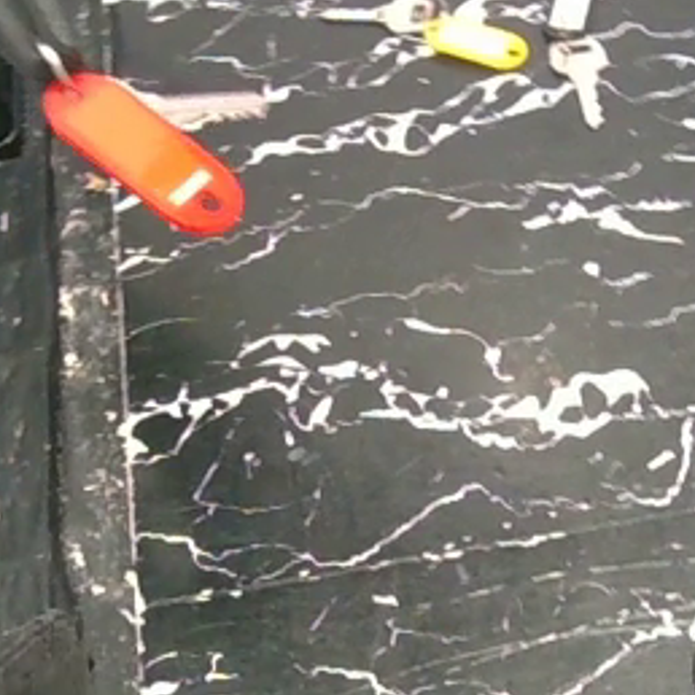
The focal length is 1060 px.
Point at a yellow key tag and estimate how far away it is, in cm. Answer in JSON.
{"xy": [494, 47], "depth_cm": 48.8}
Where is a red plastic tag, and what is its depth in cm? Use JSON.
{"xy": [117, 133], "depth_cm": 23.4}
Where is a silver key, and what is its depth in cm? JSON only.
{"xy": [577, 60], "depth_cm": 48.2}
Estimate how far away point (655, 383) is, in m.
0.407
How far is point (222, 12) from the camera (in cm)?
52.1
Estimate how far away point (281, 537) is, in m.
0.394
